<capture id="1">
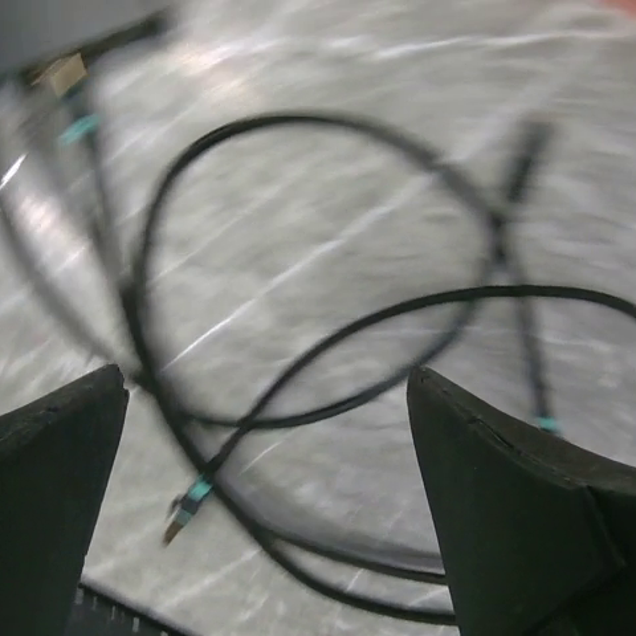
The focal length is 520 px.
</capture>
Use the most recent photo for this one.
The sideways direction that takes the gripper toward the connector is left.
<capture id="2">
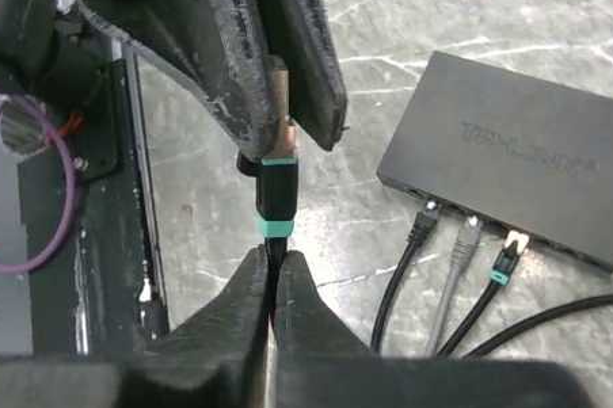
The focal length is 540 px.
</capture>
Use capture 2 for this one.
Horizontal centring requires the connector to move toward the left.
